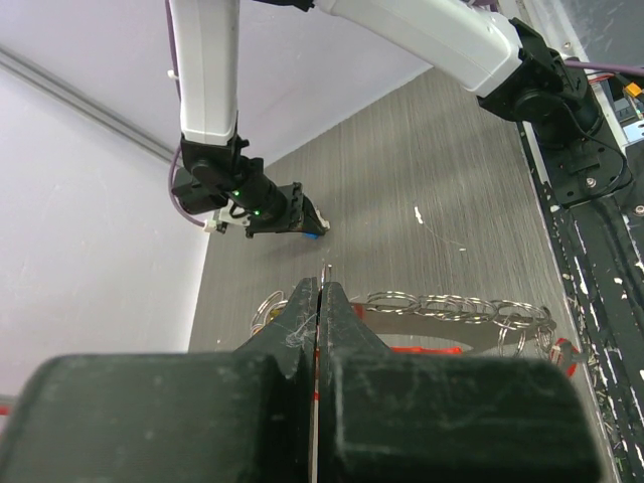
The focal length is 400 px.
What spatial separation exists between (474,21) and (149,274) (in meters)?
0.753

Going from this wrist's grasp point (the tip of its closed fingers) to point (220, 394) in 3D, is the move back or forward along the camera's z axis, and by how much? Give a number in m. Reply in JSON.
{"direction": "back", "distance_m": 0.116}

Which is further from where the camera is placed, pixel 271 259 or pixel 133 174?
pixel 133 174

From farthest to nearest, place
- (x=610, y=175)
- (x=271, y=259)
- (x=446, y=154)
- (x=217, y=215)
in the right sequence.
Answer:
(x=271, y=259), (x=217, y=215), (x=446, y=154), (x=610, y=175)

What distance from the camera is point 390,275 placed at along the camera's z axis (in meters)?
0.551

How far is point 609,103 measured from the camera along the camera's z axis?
0.440 meters

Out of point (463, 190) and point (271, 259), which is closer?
point (463, 190)

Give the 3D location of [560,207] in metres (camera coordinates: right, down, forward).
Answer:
(0.264, -0.039, 0.432)

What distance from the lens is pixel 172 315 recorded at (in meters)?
0.849

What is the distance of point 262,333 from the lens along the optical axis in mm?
93

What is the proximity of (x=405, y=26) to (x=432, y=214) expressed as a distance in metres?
0.269

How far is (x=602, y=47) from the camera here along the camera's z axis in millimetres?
469

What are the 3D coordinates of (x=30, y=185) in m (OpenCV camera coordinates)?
(-0.533, -0.106, 0.712)

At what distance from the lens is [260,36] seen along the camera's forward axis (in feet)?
2.268

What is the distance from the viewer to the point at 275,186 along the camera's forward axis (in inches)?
22.73

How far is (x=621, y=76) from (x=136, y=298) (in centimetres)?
85.9

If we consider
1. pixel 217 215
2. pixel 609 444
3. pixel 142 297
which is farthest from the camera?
pixel 142 297

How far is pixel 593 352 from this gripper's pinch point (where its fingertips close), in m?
0.341

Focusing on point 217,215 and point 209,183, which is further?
point 217,215

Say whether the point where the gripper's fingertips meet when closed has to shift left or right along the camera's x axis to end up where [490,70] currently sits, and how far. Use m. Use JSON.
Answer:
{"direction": "right", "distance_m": 0.159}

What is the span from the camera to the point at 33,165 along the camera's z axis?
0.726 m

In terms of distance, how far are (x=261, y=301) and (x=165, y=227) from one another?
13.18 inches

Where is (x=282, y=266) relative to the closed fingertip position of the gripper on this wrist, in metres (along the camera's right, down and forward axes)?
(-0.071, 0.024, 0.573)

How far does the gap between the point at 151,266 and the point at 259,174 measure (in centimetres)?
44.9

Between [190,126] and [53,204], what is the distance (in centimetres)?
47.8

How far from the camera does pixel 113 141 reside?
860 millimetres

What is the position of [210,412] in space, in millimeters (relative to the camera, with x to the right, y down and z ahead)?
(-9, 14, 32)
